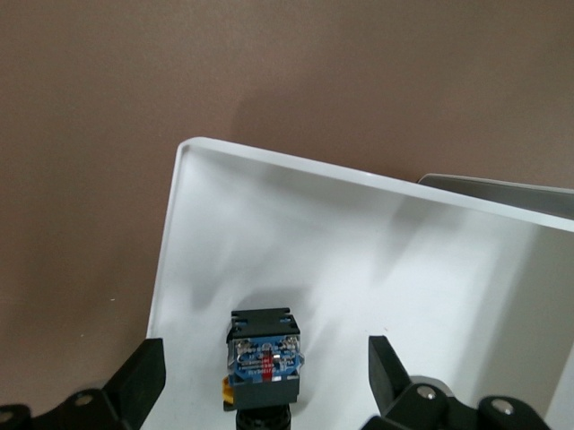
1. Camera-to-green-capped button at [264, 365] range?
16.7 cm.
2. Any idea how far the green-capped button at [264, 365] is from the point at [550, 174]?
30.0 cm.
3. Range to the point at [297, 98]?
24.9 cm.
